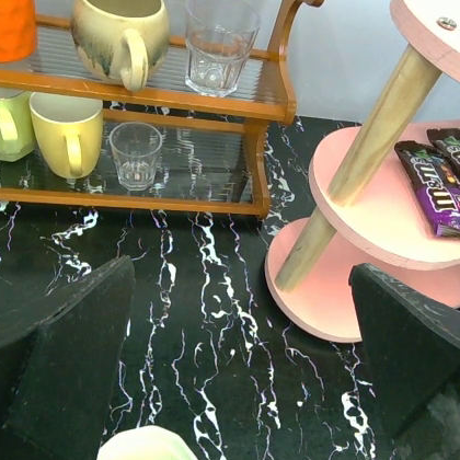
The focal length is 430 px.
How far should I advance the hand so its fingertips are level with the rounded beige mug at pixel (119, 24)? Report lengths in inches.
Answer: 12.6 inches.
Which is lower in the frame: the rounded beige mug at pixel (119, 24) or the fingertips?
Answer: The fingertips.
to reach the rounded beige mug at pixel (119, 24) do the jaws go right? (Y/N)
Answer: N.
